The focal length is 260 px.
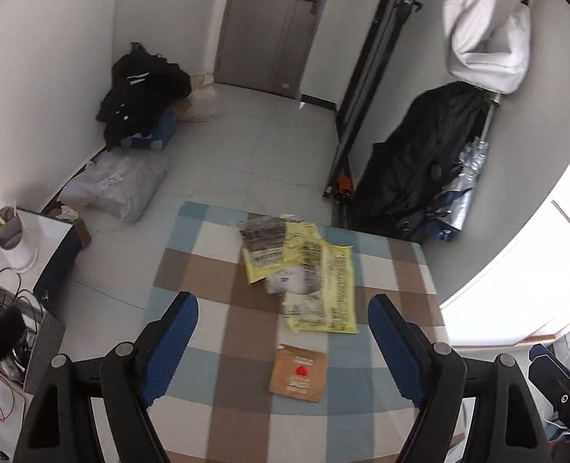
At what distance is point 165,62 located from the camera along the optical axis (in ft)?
3.211

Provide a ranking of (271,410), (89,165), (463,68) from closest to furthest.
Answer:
(271,410) → (463,68) → (89,165)

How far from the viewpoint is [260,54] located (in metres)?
1.939

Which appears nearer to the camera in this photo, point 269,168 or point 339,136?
point 269,168

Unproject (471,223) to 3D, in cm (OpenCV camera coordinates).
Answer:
(38.1, -1.6, 41.8)

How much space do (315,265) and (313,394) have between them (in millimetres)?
167

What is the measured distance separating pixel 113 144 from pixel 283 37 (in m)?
1.822

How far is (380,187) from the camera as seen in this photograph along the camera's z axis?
52.6cm

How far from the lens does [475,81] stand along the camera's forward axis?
0.994 feet

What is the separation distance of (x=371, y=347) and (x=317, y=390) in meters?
0.099

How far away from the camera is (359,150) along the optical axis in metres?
1.215

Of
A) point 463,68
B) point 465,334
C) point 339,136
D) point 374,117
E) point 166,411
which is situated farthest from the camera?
point 339,136

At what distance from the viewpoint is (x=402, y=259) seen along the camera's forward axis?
0.426 metres

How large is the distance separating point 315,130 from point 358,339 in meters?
1.728

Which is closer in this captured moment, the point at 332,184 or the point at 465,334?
the point at 465,334

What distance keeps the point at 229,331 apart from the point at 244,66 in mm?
2458

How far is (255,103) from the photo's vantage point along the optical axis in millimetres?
1914

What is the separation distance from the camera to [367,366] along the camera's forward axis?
0.284m

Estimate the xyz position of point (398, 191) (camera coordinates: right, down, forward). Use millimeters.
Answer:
(241, -85, 502)

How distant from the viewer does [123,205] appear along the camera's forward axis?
0.762 metres

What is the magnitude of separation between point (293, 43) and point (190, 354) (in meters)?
2.433

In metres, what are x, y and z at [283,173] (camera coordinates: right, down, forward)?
(-0.009, -0.296, 1.288)

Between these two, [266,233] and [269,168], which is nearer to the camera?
[266,233]
